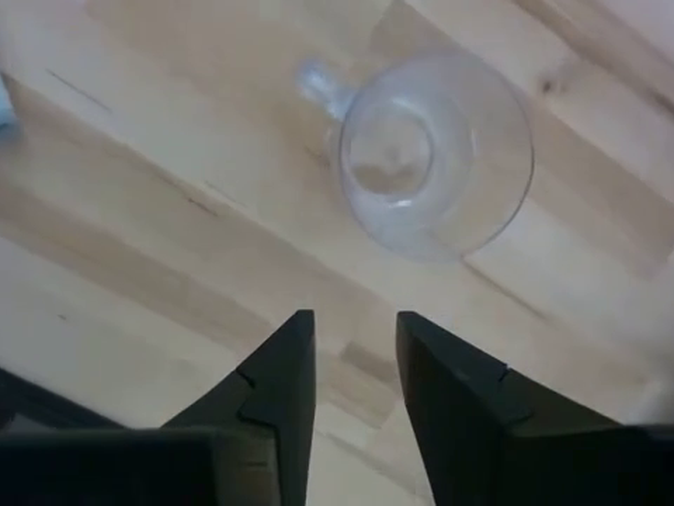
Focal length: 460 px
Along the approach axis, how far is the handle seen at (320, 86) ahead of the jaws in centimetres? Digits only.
14.9
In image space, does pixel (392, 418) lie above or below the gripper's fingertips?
below
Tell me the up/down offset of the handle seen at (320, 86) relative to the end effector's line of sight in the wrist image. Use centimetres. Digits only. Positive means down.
-5.2
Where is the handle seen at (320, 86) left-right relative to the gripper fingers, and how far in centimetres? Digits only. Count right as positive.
-1.2
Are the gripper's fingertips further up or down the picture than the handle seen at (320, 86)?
down
